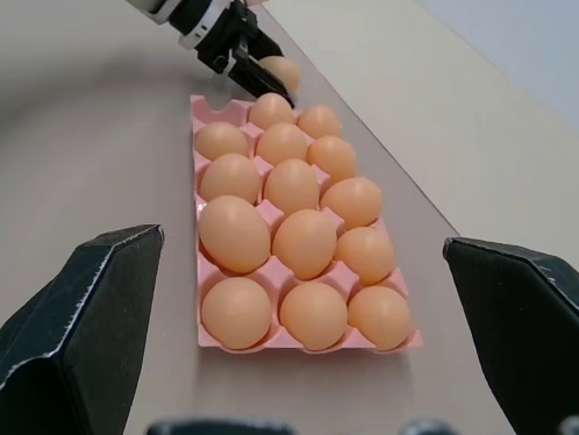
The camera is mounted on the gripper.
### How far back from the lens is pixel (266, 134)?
0.358 meters

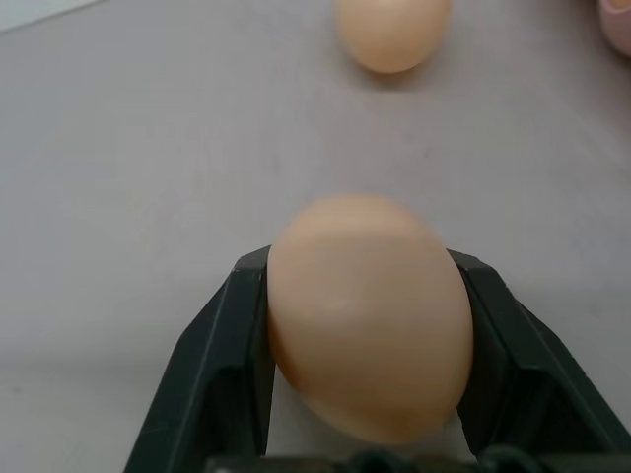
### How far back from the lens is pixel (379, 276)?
0.067 meters

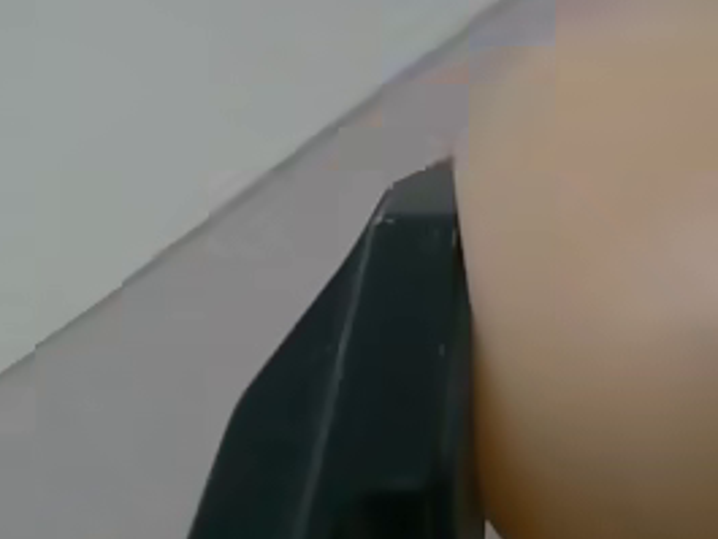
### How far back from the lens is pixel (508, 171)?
0.073 meters

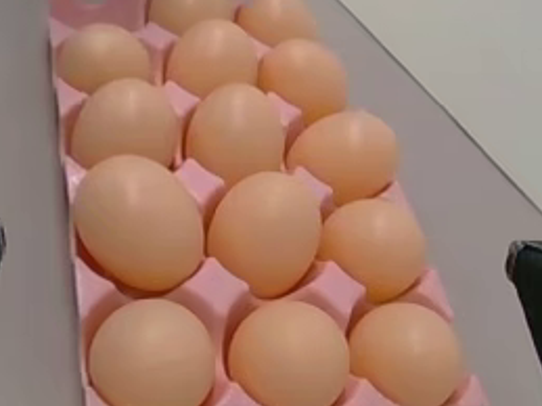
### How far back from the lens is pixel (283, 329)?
0.263 meters

